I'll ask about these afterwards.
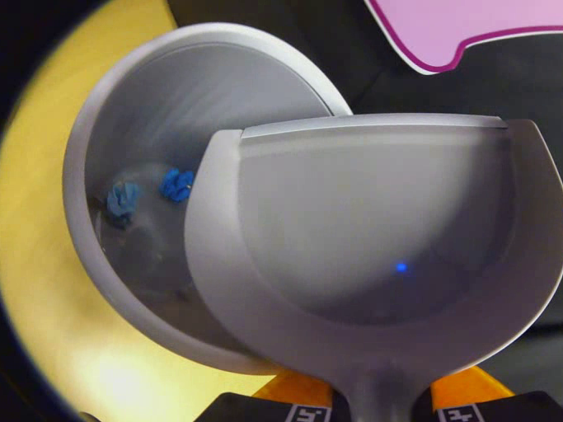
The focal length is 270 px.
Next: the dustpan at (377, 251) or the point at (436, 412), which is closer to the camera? The point at (436, 412)
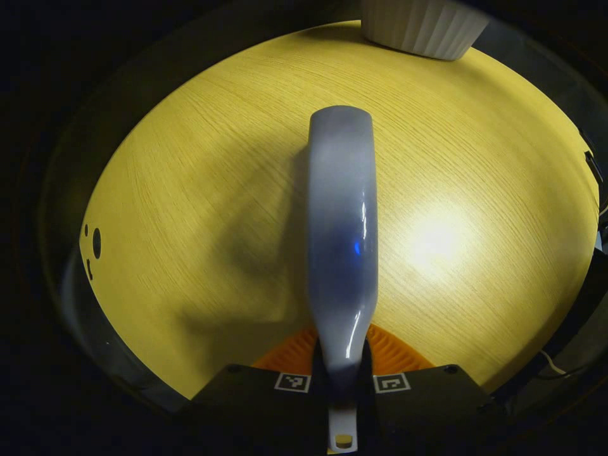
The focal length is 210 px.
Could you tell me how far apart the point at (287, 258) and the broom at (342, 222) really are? Approximately 7.5 centimeters
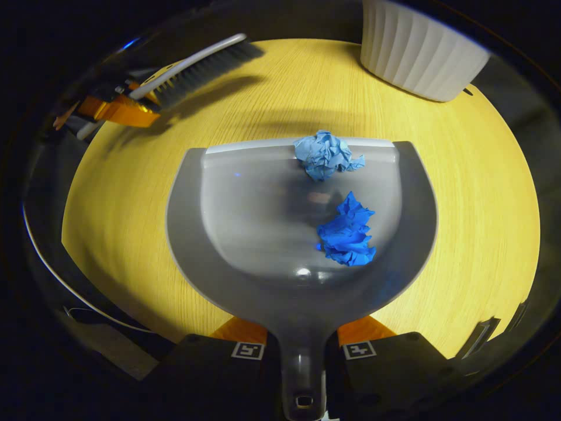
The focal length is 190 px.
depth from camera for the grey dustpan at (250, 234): Approximately 15.0 centimeters
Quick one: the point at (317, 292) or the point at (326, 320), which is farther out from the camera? The point at (317, 292)
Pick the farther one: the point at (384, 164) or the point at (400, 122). The point at (400, 122)
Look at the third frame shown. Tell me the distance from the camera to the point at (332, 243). Approximately 12.6 centimeters
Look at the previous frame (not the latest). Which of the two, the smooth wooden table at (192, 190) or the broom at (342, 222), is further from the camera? The smooth wooden table
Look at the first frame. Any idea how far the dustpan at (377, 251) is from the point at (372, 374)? Approximately 7.2 centimeters
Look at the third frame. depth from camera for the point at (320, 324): Approximately 9.1 centimeters
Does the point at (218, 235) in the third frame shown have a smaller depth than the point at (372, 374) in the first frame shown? No
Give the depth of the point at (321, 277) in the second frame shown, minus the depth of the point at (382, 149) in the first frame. -5.0 centimeters
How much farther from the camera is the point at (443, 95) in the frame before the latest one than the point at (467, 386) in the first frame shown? 6.3 centimeters
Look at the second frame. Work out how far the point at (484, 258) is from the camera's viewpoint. Approximately 11.5 centimeters
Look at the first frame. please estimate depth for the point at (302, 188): Approximately 15.0 centimeters
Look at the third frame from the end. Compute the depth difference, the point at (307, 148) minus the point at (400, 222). Approximately 2.3 centimeters
